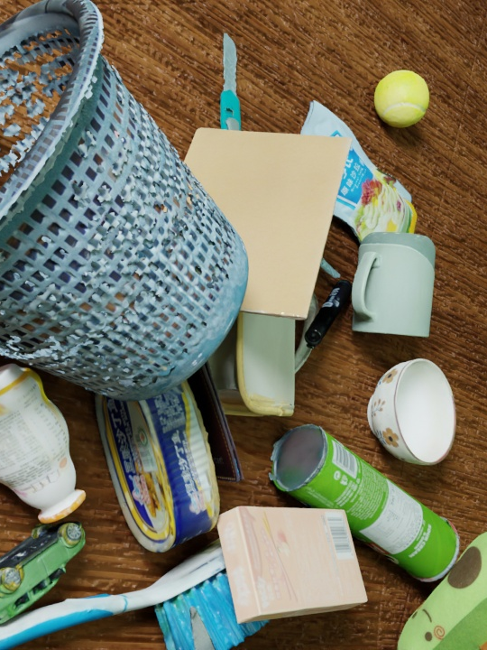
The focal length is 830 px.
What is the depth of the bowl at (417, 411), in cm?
89.9
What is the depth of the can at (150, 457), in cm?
64.3
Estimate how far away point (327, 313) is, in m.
0.82
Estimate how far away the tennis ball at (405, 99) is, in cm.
98.4
